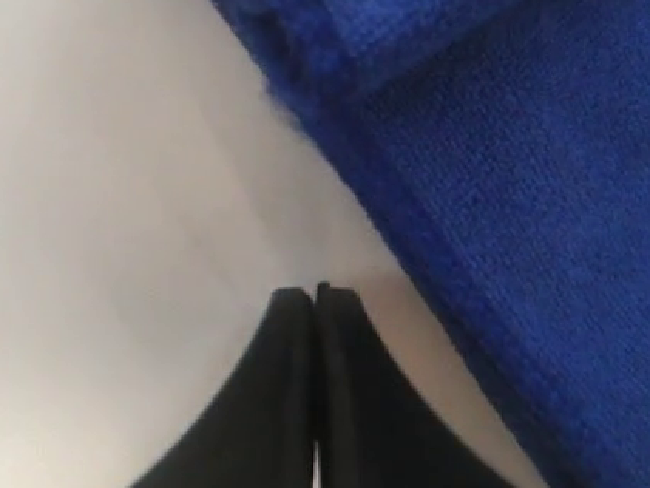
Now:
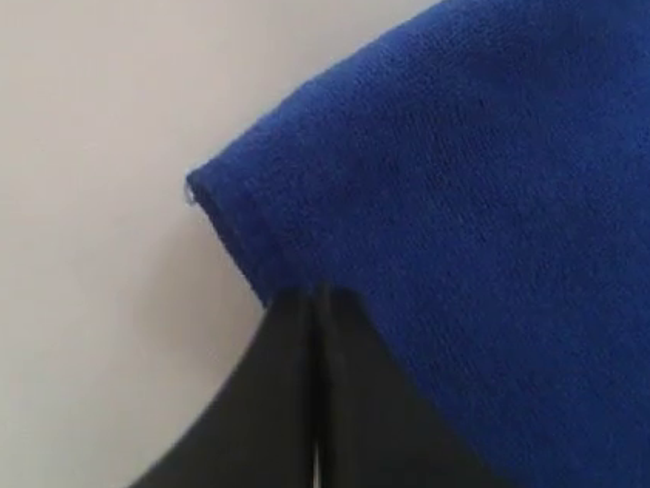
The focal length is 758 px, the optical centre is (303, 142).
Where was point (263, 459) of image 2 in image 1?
on the gripper
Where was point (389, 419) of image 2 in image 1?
on the gripper
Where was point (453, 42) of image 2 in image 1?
out of view
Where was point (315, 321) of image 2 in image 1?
on the gripper
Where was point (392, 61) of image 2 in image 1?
out of view
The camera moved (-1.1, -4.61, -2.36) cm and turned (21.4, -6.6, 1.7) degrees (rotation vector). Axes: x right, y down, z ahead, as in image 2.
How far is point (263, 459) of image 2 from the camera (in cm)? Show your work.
Same point in image 1: it moves with the camera, so can't triangulate
Depth by eye ≈ 7.2 cm
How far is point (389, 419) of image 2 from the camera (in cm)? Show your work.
Same point in image 1: it moves with the camera, so can't triangulate
Depth by eye ≈ 8.0 cm
